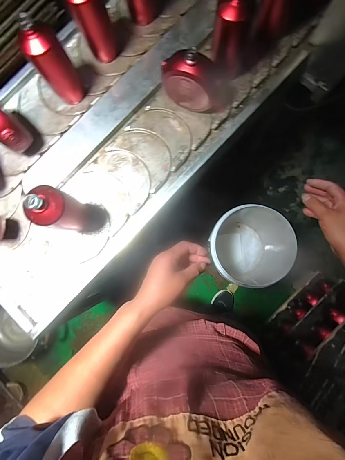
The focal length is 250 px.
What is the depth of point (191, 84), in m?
0.545
